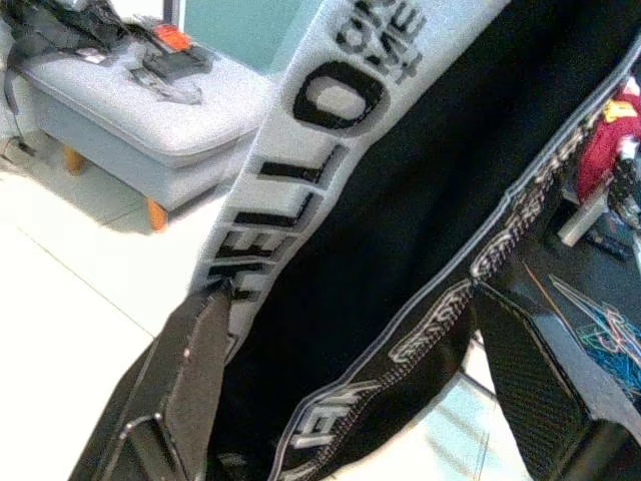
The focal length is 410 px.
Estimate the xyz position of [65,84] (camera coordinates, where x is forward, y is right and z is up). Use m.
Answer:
(0.915, -0.576, 0.330)

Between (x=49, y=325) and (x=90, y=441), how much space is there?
3.111 ft

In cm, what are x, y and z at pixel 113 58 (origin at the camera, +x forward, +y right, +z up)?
(101.0, -51.5, 43.0)

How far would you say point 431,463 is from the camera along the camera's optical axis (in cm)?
86.9

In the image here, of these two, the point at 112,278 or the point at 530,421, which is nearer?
the point at 530,421

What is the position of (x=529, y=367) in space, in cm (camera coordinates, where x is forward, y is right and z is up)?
(8.3, 4.3, -2.8)

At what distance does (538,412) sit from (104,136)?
1.029m

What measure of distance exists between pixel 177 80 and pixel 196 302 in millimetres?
1056

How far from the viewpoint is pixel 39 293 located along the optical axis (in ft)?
2.878

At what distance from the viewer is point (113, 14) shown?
1.056 metres

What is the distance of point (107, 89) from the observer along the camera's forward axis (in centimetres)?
91.3

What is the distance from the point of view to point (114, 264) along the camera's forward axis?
0.978m

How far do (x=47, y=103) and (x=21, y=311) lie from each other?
49.2 cm

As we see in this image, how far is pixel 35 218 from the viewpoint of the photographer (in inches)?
39.45

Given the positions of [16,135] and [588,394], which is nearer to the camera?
[588,394]

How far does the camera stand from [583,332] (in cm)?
127.7

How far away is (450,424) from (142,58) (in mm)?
1198

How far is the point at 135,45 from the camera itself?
3.559ft

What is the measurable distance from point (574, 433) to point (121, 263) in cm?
106.1

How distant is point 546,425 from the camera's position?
75 millimetres
